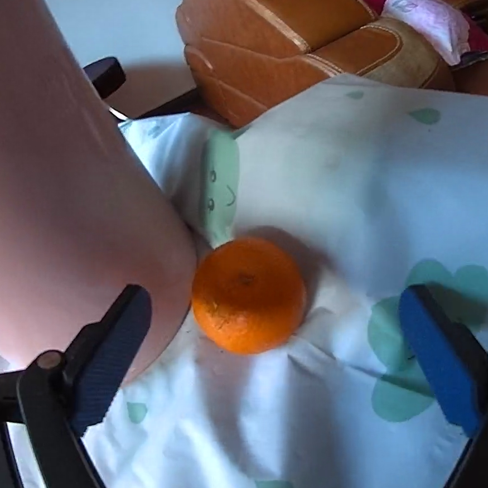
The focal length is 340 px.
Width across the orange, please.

I'd put it at 1.7 inches.

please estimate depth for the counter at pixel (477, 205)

Roughly 3.6 inches.

